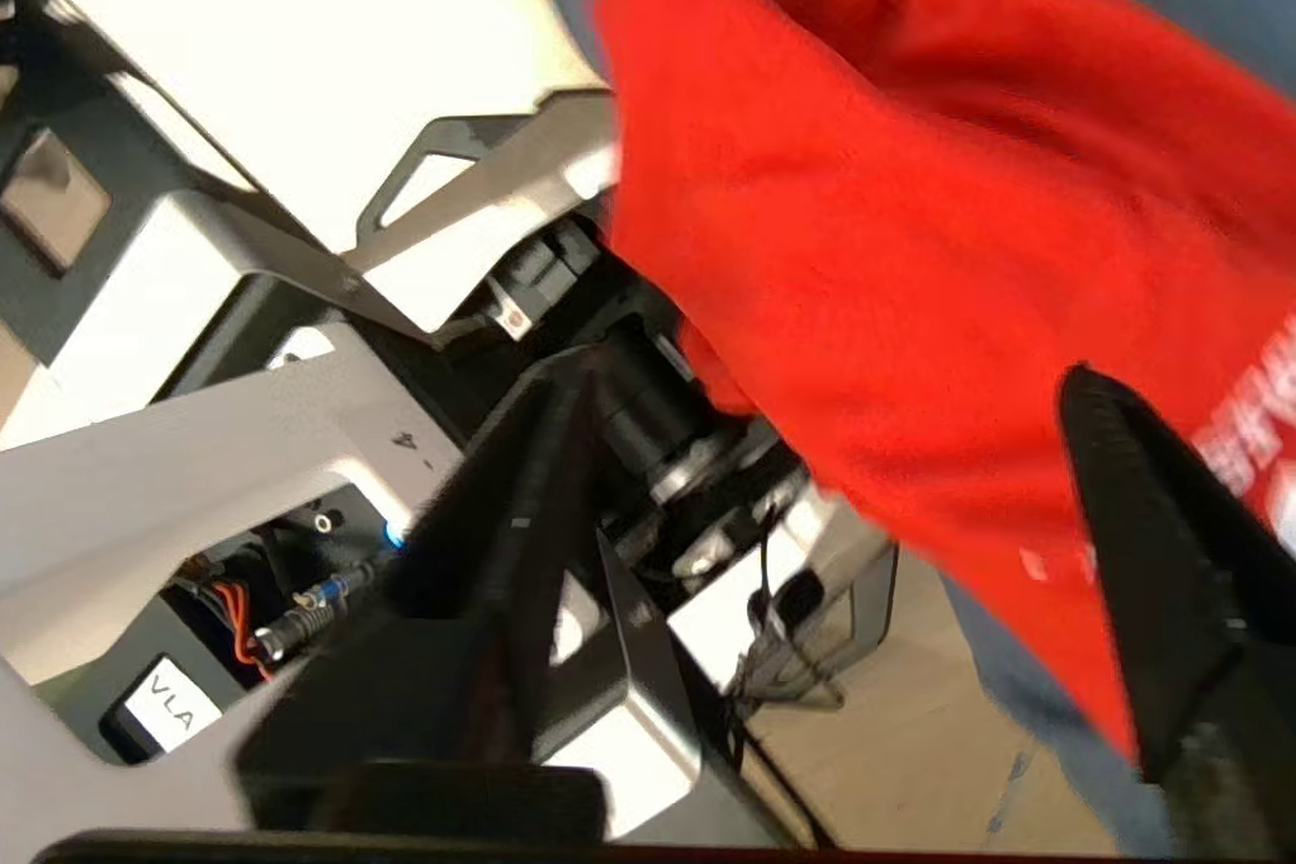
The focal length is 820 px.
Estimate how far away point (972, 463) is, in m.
0.243
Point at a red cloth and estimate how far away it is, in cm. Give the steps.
Pixel: (966, 189)
Edges: (886, 525), (1261, 86)
Apparent span = √((1261 - 886)² + (525 - 86)²) = 577 px
Real span ≈ 16.1 cm
Depth = focal length · real span / apparent span = 820 · 16.1 / 577 = 22.9 cm
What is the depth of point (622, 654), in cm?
39.8
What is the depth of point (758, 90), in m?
0.244
